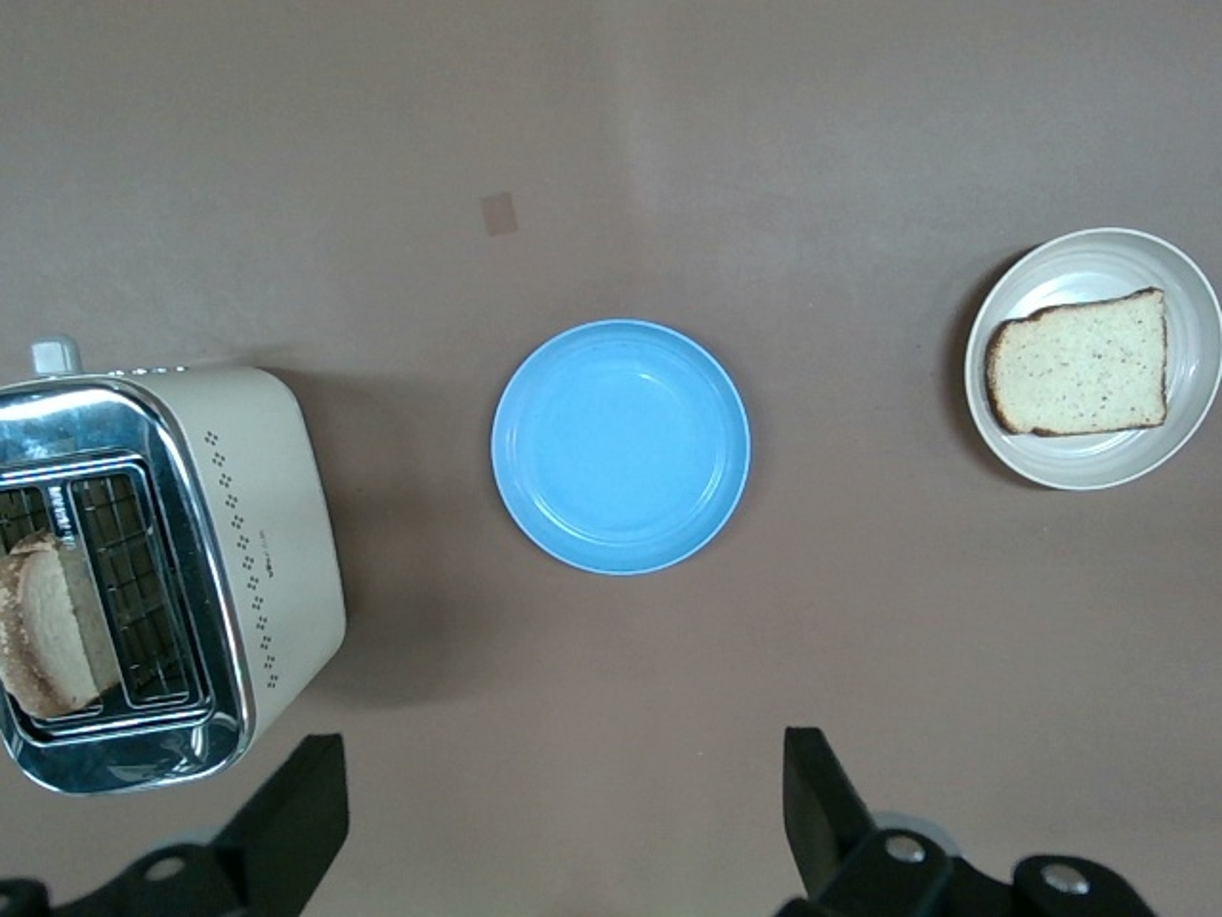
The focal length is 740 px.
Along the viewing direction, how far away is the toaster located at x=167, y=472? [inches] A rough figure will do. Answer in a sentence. The toaster located at x=167, y=472 has a depth from the camera of 16 in.
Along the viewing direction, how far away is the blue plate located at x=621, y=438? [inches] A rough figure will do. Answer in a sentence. The blue plate located at x=621, y=438 has a depth from the camera of 23 in.
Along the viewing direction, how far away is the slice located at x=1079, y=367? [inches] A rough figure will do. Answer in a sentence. The slice located at x=1079, y=367 has a depth from the camera of 22 in.
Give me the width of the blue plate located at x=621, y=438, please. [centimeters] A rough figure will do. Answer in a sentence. The real width of the blue plate located at x=621, y=438 is roughly 20 cm.
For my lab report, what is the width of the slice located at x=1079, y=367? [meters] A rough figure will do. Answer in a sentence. For the slice located at x=1079, y=367, the width is 0.10 m.
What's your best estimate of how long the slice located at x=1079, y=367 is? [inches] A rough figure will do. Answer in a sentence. The length of the slice located at x=1079, y=367 is about 5 in.
